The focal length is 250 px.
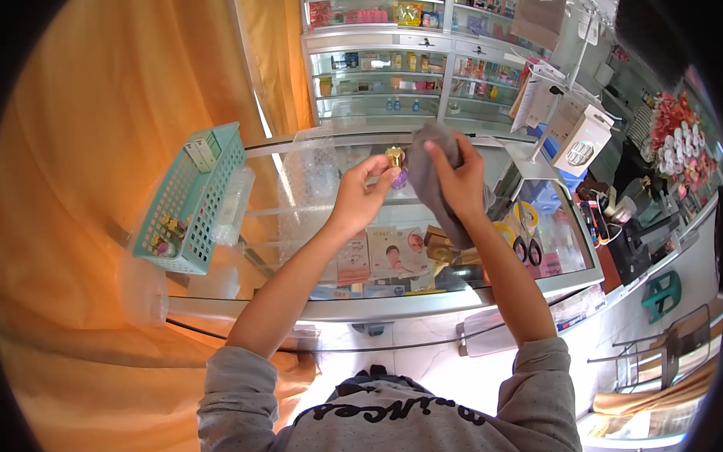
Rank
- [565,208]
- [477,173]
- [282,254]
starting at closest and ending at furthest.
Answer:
[477,173] → [282,254] → [565,208]

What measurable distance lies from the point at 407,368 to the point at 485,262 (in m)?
1.104

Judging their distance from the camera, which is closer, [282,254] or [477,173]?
[477,173]

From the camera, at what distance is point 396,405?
9.43 inches

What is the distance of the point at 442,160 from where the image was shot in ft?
0.989

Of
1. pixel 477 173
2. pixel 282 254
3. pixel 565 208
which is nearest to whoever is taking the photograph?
pixel 477 173

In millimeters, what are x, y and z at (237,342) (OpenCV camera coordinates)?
(-150, 139, 246)

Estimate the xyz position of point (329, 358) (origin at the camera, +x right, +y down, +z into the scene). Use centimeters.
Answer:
(-17.2, 71.3, 118.9)

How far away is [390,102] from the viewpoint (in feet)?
5.429

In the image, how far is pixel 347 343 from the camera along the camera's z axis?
1.186 metres

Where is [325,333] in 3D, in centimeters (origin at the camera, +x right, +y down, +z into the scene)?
(-19.3, 57.6, 122.6)

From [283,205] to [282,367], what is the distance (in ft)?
2.788

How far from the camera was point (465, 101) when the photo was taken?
1.586 m

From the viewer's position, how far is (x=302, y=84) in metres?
1.408

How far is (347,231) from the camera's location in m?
0.297

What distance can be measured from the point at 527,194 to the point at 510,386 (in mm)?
538

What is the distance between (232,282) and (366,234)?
0.365m

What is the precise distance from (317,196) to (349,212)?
0.126 metres

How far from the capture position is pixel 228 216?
35.4 cm

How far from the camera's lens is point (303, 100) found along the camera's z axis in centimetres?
154.0

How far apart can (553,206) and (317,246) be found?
712 mm
